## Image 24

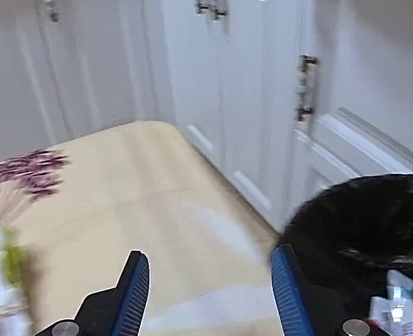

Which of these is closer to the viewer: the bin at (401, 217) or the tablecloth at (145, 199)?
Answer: The tablecloth
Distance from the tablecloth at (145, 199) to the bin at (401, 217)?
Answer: 28.1cm
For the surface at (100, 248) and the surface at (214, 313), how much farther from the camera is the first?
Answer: 3.6cm
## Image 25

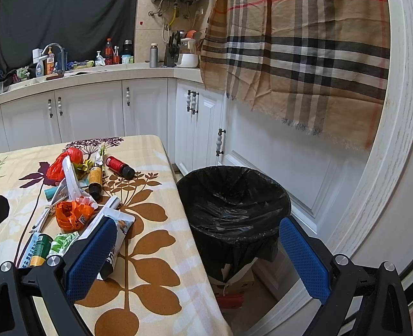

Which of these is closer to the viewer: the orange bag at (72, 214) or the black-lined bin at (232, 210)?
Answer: The orange bag
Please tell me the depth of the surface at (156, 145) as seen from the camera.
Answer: 45.8cm
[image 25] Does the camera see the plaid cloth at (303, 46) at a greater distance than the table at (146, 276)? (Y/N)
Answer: Y
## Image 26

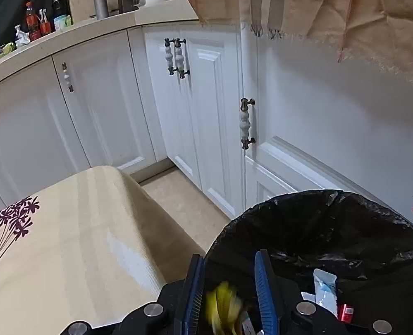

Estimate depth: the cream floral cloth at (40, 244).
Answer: 18.0cm
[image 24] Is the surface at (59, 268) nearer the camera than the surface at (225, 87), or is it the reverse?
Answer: The surface at (59, 268)
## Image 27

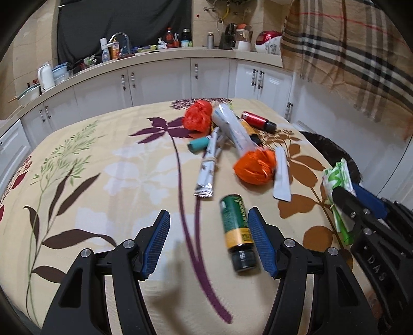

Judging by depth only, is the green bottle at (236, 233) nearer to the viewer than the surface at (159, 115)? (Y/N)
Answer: Y
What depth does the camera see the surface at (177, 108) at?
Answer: 36.0cm
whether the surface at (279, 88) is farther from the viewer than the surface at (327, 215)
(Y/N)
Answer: Y
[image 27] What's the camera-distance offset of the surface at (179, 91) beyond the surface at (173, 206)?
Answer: 85.2cm
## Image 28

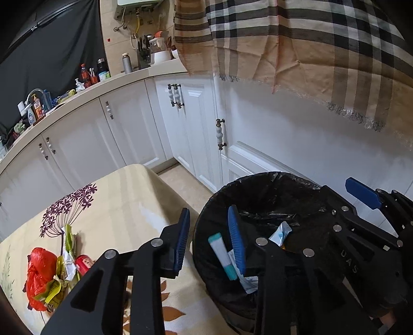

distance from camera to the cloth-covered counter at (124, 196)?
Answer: 20.2cm
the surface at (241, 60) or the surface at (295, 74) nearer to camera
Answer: The surface at (295, 74)
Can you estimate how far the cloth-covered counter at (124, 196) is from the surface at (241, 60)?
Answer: 32.4cm
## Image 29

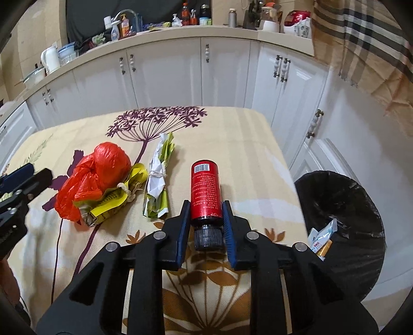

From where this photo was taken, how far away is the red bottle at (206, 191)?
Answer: 11.3cm
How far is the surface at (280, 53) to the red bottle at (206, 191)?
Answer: 76.2cm
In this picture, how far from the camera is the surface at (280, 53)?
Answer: 53.7cm
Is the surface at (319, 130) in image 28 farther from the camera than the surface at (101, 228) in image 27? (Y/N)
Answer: Y
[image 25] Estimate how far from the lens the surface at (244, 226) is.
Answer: 46.5cm
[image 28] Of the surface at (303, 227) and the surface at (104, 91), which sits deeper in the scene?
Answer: The surface at (104, 91)
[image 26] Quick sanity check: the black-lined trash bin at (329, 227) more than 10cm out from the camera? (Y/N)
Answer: Y
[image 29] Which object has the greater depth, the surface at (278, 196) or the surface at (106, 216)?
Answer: The surface at (278, 196)
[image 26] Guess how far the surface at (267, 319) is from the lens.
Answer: 7.2cm
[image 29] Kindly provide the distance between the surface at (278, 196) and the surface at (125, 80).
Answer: 102.8cm
